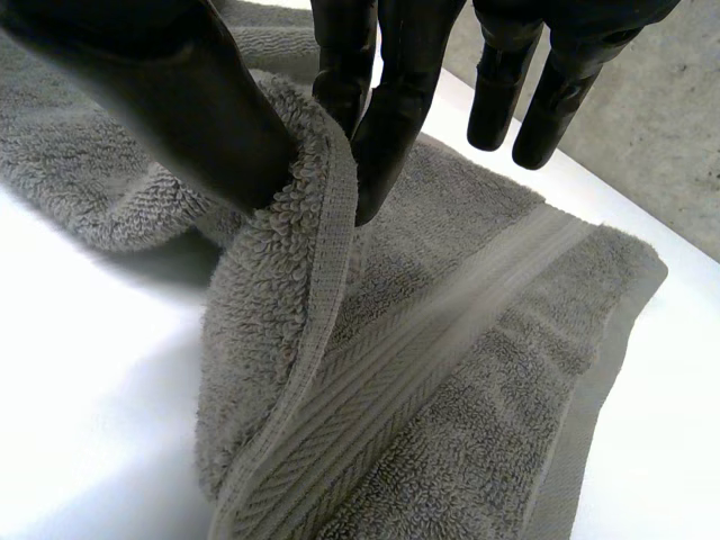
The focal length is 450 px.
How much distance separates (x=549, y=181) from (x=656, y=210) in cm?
19.2

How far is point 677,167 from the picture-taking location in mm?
548

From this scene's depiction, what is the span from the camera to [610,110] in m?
0.587

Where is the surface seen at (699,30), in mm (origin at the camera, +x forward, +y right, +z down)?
(510, 398, -273)

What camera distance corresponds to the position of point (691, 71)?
52.1 cm

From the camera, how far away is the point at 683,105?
0.532 m

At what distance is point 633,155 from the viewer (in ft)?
1.899

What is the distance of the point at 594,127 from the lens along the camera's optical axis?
1.983 ft

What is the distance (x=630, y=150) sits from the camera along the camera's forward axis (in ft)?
1.901

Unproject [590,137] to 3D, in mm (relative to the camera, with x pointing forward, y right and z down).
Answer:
(611, 325, -179)

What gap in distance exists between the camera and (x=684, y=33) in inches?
20.44

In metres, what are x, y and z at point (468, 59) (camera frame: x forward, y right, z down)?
(0.711, 0.181, -0.334)

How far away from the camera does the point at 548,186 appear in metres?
0.481
